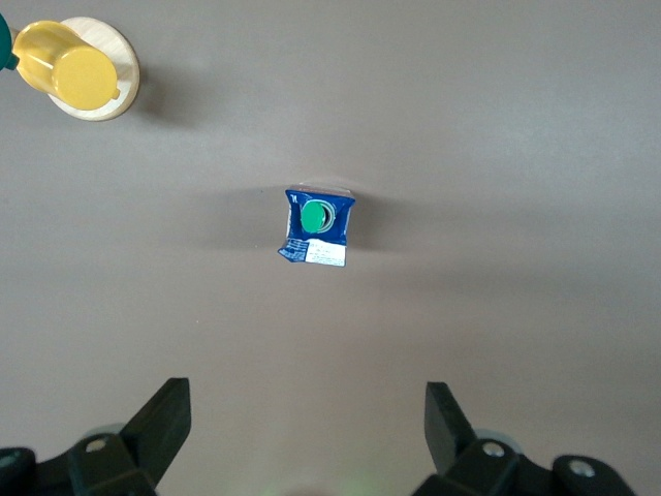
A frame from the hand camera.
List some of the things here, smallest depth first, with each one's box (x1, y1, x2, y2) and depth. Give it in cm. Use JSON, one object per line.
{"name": "blue carton", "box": [279, 185, 355, 267], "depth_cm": 38.9}
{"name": "yellow bottle", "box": [13, 21, 119, 111], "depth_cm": 39.1}

